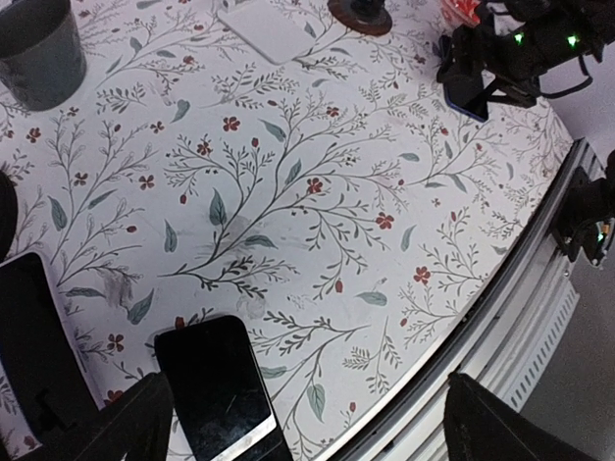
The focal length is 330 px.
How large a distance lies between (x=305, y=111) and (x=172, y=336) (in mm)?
238

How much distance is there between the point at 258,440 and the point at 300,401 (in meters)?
0.047

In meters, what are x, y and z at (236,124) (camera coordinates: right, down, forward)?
(-0.065, -0.098, 0.293)

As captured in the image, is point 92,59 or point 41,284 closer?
point 41,284

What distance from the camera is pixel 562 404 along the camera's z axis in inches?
12.34

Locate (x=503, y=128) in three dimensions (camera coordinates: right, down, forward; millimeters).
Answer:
(280, -146, 407)

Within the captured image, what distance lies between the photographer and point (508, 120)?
41.8 centimetres

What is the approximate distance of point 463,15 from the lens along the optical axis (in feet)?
1.255

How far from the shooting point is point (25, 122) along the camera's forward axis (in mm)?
234

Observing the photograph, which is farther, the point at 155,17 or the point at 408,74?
the point at 408,74

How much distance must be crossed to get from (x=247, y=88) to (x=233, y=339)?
0.232m

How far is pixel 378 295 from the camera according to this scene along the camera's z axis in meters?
0.286

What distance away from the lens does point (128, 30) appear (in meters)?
0.290

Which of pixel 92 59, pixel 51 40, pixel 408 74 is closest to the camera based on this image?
pixel 51 40

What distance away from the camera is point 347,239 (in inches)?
11.48

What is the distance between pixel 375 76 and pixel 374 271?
0.226 meters

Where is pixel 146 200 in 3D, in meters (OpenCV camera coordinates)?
(-0.132, -0.024, 0.253)

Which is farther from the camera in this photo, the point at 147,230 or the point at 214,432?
the point at 147,230

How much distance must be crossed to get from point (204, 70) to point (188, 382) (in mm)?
286

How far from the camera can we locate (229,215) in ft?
0.883

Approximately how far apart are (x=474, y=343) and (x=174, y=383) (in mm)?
282

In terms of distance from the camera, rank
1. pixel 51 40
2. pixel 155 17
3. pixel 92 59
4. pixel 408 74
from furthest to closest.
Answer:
1. pixel 408 74
2. pixel 155 17
3. pixel 92 59
4. pixel 51 40

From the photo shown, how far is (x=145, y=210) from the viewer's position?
250 millimetres
